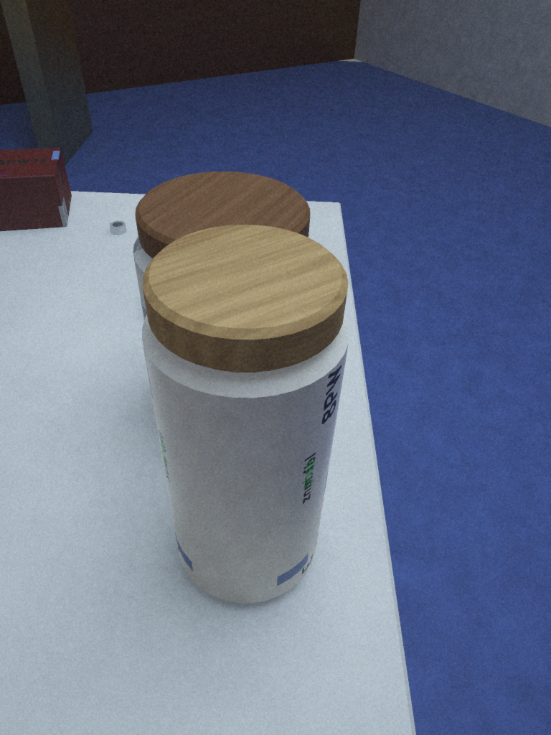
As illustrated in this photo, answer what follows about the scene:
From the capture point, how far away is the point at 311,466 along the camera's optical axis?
17.8 cm

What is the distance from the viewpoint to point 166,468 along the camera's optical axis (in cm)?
19.3

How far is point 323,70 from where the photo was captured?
3.99 meters

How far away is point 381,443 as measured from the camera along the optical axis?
1322 millimetres

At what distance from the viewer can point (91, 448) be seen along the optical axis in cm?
29.2

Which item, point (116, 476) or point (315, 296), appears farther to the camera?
point (116, 476)

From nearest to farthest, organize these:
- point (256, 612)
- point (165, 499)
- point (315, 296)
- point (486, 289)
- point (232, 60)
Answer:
point (315, 296), point (256, 612), point (165, 499), point (486, 289), point (232, 60)

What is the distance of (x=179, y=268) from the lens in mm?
154

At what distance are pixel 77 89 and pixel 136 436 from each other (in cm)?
285.3

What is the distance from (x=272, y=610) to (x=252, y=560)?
4.2 centimetres

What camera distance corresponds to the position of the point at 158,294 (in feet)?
0.47

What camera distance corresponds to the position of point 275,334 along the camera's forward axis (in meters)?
0.14

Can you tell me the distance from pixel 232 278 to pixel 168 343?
1.01 inches

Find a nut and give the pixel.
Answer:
(118, 227)

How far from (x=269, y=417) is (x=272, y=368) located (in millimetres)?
16

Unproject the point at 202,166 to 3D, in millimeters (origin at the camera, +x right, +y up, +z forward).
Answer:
(-348, 958, 2570)

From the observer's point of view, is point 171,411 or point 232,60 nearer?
point 171,411

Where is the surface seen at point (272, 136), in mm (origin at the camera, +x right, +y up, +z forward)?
(-18, 1255, 2916)
